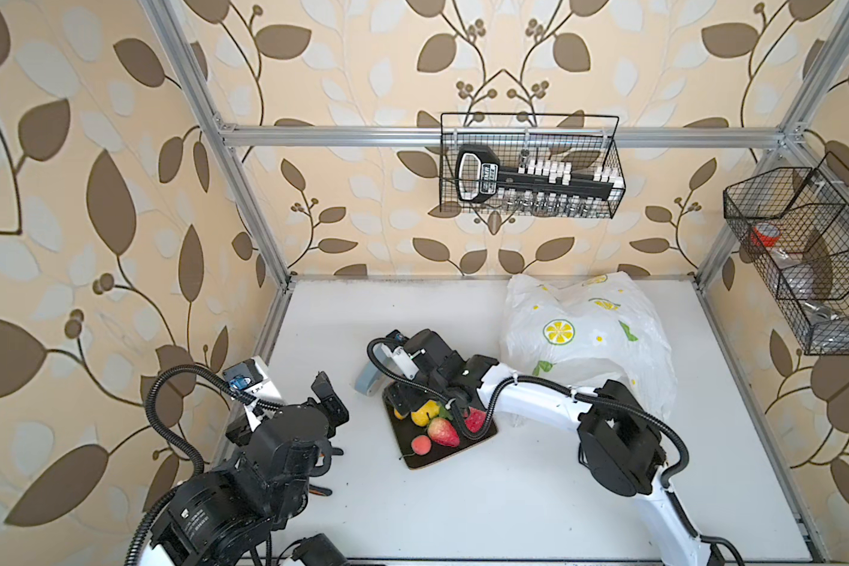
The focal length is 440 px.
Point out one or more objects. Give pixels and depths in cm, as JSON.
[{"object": "pink fake peach", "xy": [422, 444], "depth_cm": 88.4}, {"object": "red cap plastic bottle", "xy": [794, 272], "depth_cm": 71.4}, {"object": "black tool set in basket", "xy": [480, 178], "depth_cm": 86.1}]
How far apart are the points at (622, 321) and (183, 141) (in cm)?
94.8
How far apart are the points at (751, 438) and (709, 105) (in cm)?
70.4
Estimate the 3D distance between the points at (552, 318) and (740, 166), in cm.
56.5
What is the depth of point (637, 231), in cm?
113.7
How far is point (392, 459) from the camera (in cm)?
90.1
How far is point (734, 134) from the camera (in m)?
0.926
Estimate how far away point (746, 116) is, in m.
0.911
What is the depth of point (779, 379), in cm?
97.2
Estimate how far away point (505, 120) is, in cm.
92.6
